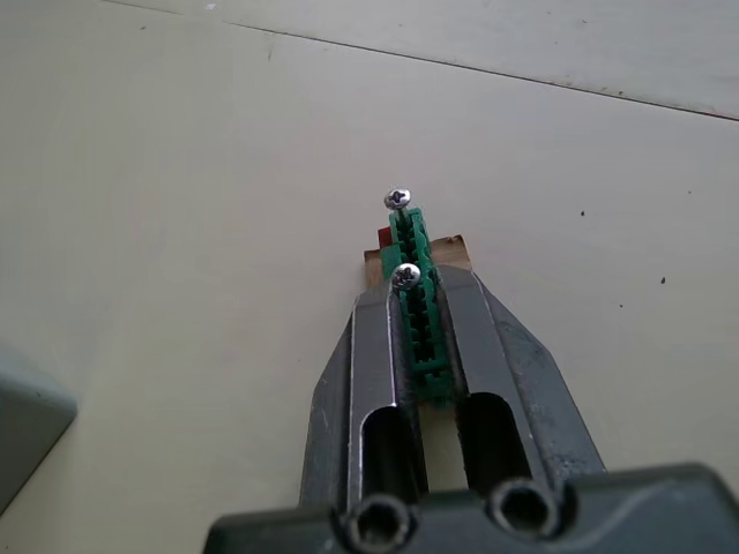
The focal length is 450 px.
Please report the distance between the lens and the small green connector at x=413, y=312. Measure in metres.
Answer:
0.098 m
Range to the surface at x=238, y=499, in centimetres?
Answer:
10.6 cm
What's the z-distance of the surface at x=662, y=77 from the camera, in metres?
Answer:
0.148 m
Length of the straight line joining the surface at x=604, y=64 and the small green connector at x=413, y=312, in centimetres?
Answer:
12.5 cm
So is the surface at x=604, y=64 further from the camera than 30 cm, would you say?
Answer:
No
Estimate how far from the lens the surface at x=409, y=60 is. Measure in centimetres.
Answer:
17.6 cm
